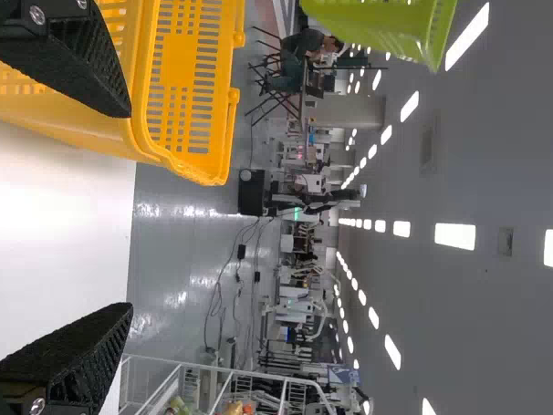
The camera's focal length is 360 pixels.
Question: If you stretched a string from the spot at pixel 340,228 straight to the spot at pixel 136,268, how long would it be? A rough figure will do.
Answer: 717 centimetres

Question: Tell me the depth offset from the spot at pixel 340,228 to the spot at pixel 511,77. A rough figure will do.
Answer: -557 centimetres

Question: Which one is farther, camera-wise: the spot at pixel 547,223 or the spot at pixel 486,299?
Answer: the spot at pixel 486,299

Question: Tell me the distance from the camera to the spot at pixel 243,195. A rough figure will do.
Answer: 450 centimetres

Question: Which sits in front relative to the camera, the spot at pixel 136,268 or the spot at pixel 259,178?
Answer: the spot at pixel 136,268

